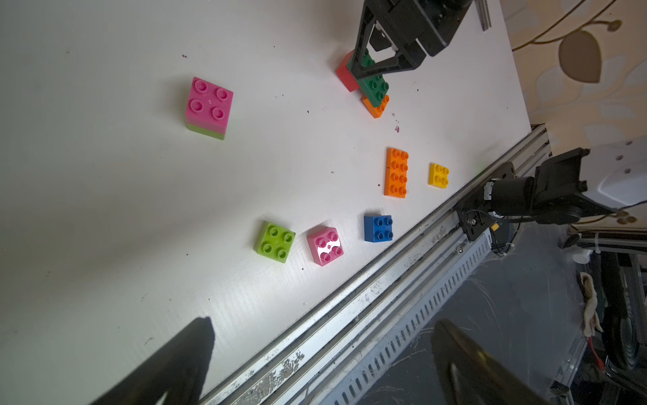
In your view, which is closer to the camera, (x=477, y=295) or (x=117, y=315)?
(x=117, y=315)

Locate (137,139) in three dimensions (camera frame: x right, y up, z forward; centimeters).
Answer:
(-16.0, 5.1, 19.5)

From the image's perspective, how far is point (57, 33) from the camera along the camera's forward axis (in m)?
0.175

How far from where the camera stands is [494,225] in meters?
0.423

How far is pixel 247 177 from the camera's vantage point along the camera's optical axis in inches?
9.26

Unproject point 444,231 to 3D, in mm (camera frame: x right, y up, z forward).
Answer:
(203, -45, 368)

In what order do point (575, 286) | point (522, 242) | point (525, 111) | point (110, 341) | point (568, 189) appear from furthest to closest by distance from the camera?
point (575, 286), point (525, 111), point (522, 242), point (568, 189), point (110, 341)

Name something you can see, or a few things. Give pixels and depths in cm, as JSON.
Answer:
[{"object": "lime brick", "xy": [275, 242], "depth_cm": 22.8}]

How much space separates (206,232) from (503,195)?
17.84 inches

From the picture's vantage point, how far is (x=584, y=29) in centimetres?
45.3

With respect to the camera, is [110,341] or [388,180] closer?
[110,341]

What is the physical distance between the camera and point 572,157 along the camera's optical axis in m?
0.308

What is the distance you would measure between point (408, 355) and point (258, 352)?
216mm

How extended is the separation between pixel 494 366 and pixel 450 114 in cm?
40.6

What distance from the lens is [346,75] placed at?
0.279 metres

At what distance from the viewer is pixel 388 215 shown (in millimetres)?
294

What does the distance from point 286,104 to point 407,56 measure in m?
0.131

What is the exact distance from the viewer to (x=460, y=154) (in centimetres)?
39.5
